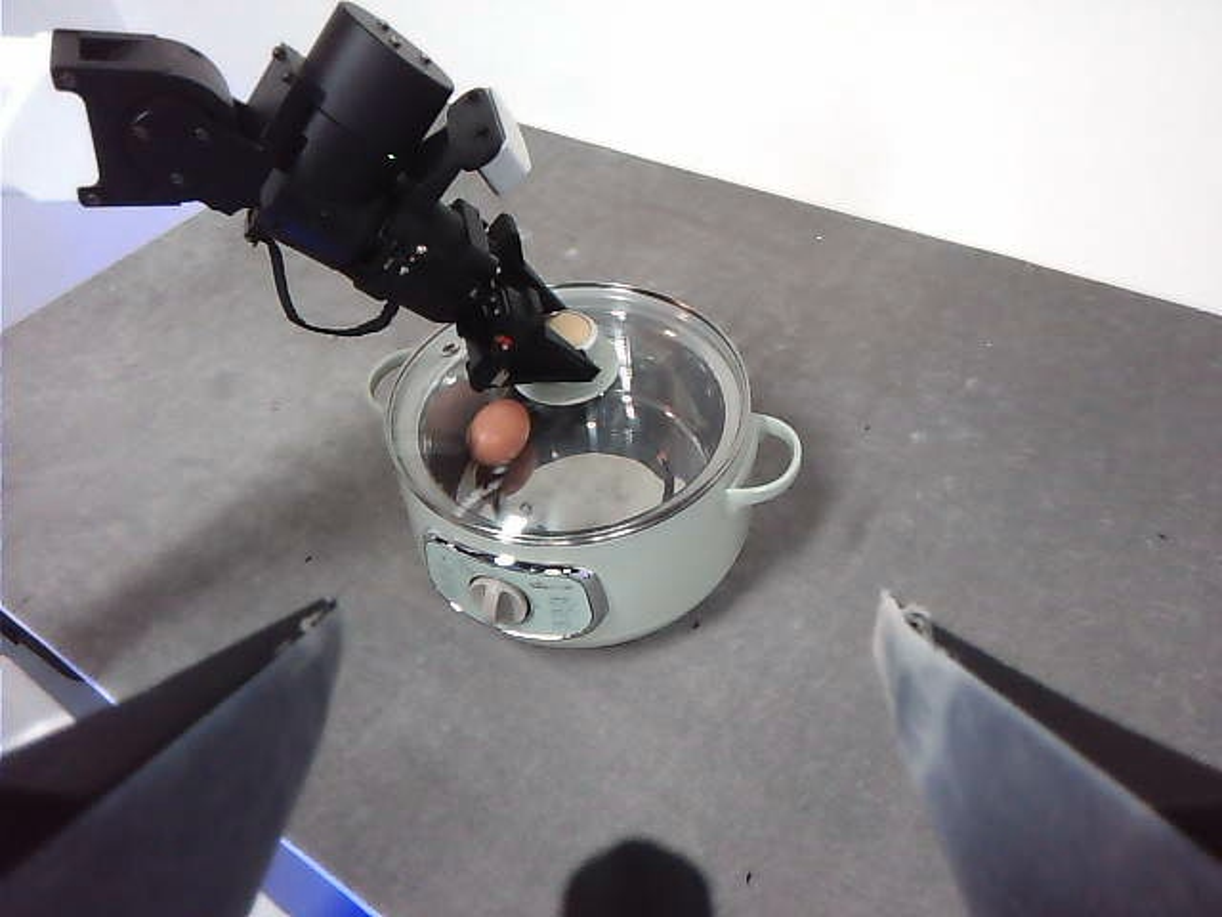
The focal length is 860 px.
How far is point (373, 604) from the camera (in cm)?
62.6
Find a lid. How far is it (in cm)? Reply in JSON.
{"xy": [613, 463], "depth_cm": 65.9}
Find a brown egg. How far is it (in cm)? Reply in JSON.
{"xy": [499, 430], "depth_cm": 61.9}
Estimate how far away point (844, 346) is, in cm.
77.7
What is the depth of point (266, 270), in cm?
90.3
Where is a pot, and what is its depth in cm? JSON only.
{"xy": [587, 543], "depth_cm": 48.8}
